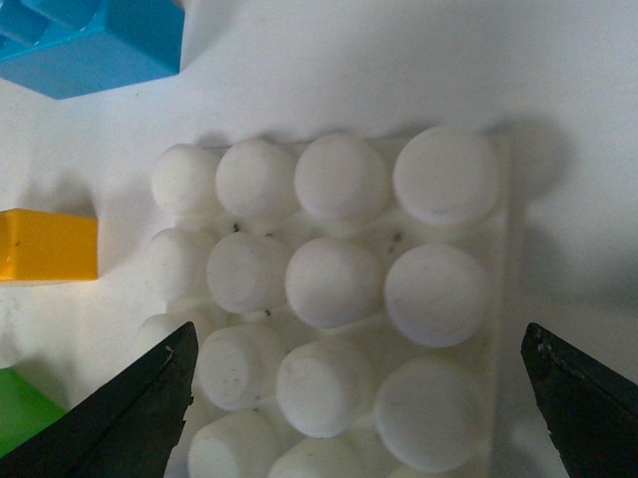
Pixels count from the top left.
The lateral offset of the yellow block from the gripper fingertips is 0.135 m to the left.
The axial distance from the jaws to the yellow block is 0.081 m.
